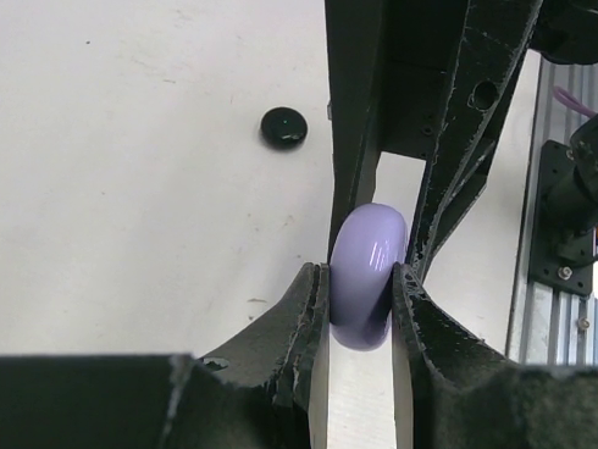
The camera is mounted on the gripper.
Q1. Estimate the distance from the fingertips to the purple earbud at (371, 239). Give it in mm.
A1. about 12mm

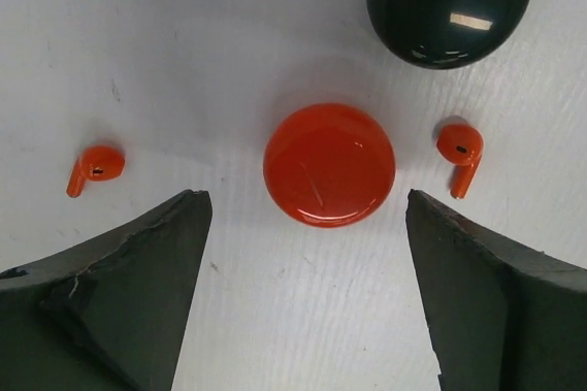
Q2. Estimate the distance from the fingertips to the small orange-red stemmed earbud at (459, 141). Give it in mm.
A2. about 60mm

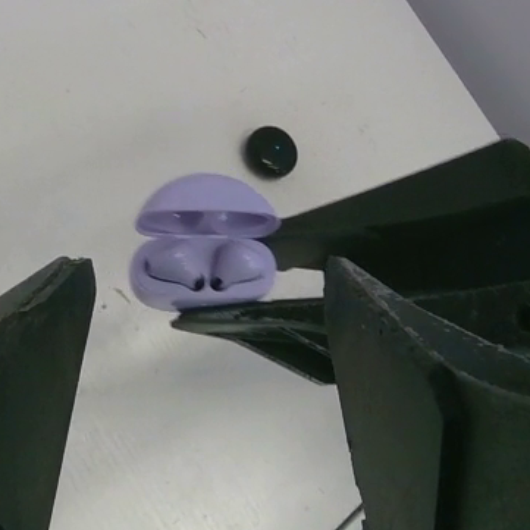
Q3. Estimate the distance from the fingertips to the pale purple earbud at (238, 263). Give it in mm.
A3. about 41mm

